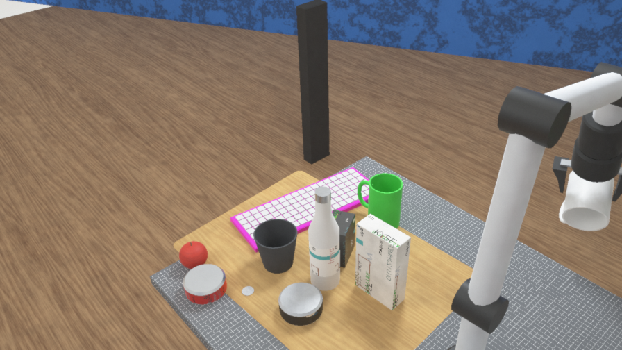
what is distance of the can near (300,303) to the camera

The can near (300,303) appears at a camera distance of 101.2 cm.

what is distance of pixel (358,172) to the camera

Pixel (358,172) appears at a camera distance of 138.5 cm.

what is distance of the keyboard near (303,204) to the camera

The keyboard near (303,204) appears at a camera distance of 128.2 cm.

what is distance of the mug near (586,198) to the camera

The mug near (586,198) appears at a camera distance of 103.3 cm.

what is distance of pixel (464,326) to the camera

Pixel (464,326) appears at a camera distance of 83.3 cm.

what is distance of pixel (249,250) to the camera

Pixel (249,250) appears at a camera distance of 118.5 cm.

